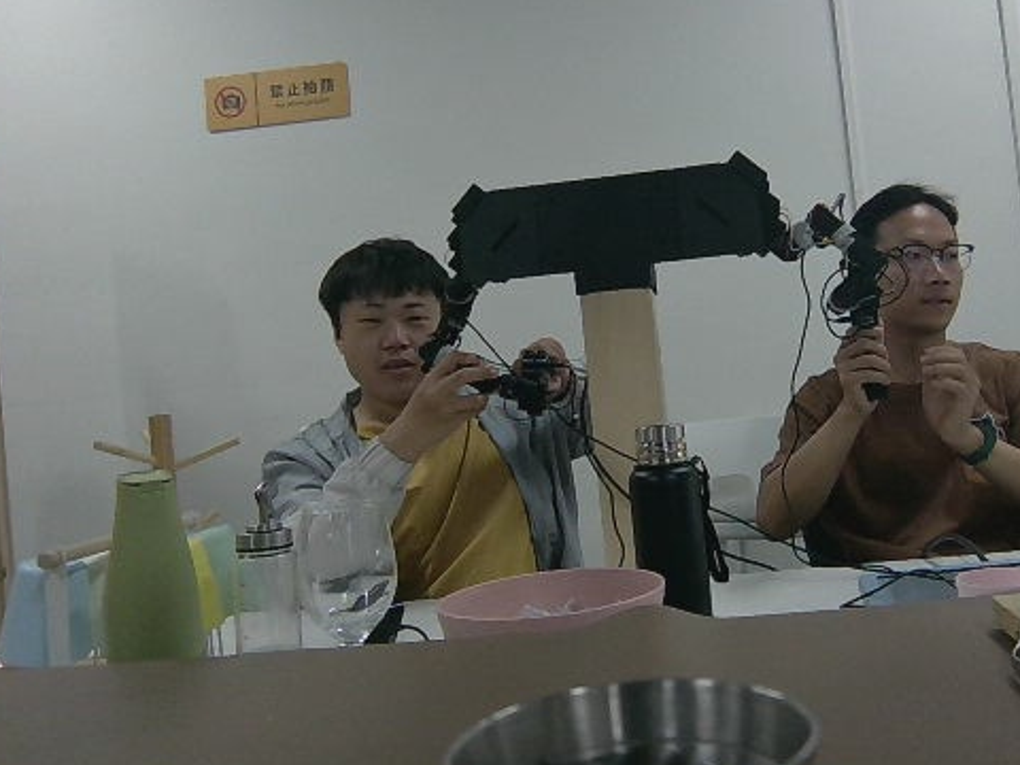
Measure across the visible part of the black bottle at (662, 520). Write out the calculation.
Actual size ~ 6.8 cm
Edge pixels: (634, 523), (704, 518)
Size in the image = sqrt((704 - 634)**2 + (523 - 518)**2) = 70 px
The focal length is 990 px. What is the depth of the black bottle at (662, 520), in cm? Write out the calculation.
Depth = focal length * actual size / size in the image = 990 * 6.8 / 70 = 96.2 cm
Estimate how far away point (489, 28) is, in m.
2.691
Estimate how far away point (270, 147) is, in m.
2.733
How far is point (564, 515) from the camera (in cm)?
175.7
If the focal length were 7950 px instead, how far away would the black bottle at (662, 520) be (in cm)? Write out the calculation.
Depth = focal length * actual size / size in the image = 7950 * 6.8 / 70 = 772.3 cm
